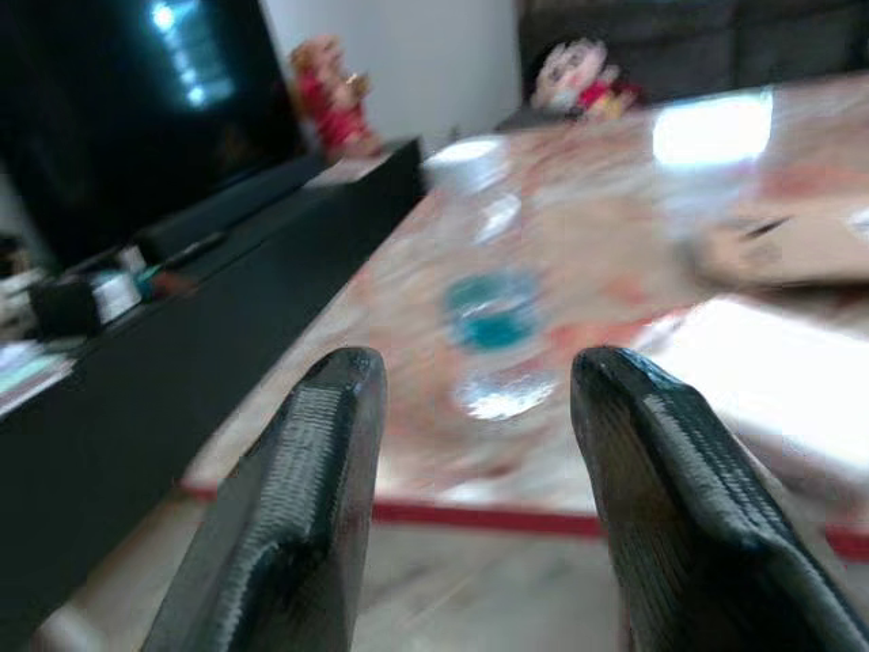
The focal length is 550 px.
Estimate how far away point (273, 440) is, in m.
0.064
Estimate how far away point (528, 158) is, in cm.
79.1
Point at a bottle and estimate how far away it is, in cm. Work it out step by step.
Position in the image: (490, 298)
Edges: (465, 141), (508, 417)
Size in pixels = √((508 - 465)² + (417 - 141)²) = 279 px
Physical size ≈ 13.9 cm
Depth = focal length × physical size / size in pixels = 550 × 13.9 / 279 = 27.4 cm
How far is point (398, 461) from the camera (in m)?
0.276
